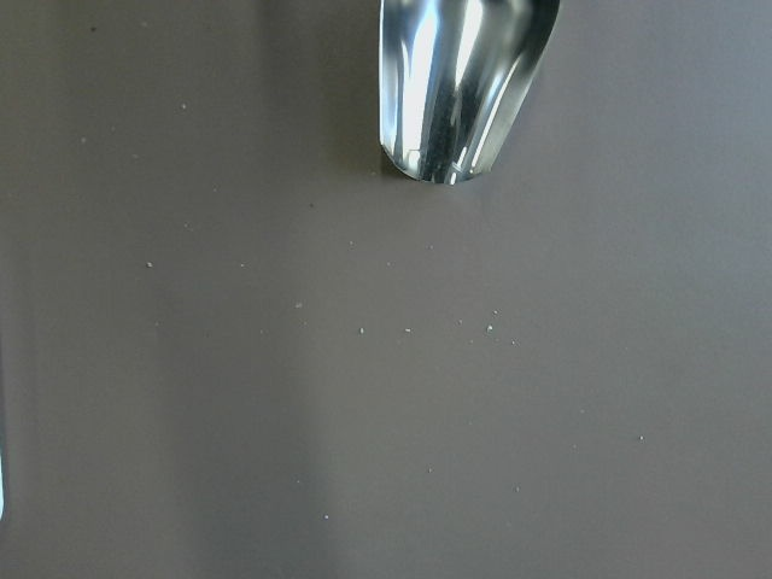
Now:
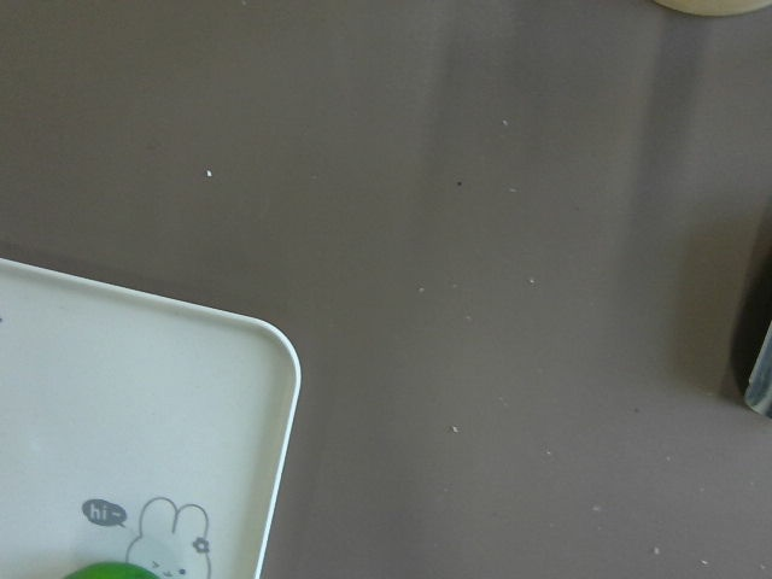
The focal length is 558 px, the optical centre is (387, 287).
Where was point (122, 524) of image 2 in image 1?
out of view
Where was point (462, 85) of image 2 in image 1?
out of view
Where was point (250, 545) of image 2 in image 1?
out of view
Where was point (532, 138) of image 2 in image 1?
out of view
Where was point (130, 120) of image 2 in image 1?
out of view
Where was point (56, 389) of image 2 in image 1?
out of view
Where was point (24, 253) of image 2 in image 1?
out of view
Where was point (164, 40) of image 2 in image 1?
out of view
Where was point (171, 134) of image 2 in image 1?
out of view
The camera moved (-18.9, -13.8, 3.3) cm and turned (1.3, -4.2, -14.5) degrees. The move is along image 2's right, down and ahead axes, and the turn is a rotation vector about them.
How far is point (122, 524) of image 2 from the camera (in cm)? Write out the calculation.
Same point in image 1: out of view, so can't triangulate
Depth by eye ~ 34.0 cm
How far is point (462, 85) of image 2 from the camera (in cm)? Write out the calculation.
Same point in image 1: out of view, so can't triangulate
Depth by eye ~ 31.8 cm
